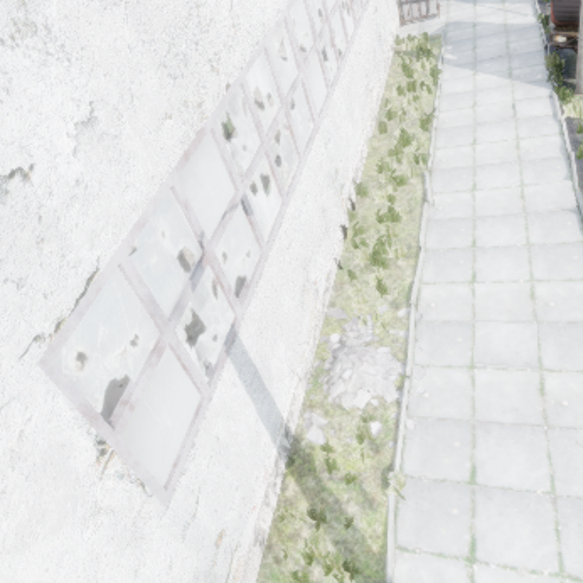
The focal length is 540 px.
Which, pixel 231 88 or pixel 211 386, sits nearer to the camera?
pixel 211 386

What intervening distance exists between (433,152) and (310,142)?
4.88m

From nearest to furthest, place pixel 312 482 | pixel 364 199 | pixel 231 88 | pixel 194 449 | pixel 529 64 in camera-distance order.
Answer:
pixel 194 449
pixel 231 88
pixel 312 482
pixel 364 199
pixel 529 64

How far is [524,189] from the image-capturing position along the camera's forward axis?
12.0 metres

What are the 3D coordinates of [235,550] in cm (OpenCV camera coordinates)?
(-75, 331, 725)

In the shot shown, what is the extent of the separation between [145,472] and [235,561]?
2.48 m

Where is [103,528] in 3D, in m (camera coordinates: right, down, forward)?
(-1.68, 2.08, 4.91)

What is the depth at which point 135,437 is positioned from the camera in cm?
1003

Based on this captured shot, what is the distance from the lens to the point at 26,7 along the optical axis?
13.2ft

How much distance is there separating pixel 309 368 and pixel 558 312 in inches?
174

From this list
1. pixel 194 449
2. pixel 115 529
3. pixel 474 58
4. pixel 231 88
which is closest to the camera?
pixel 115 529

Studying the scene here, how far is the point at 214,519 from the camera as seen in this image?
677 centimetres

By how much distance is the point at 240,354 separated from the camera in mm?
7454

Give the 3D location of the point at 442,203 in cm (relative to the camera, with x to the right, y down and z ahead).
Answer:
(346, -209, 1250)

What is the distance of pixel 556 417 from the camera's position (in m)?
8.29

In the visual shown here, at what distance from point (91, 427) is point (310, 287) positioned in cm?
601

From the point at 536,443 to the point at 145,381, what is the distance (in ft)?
18.8

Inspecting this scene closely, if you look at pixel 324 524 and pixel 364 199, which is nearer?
pixel 324 524

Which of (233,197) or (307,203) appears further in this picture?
(307,203)

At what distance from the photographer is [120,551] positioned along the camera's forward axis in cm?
513

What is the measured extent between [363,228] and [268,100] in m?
9.26

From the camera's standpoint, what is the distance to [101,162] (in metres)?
4.85

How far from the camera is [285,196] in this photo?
9225 millimetres
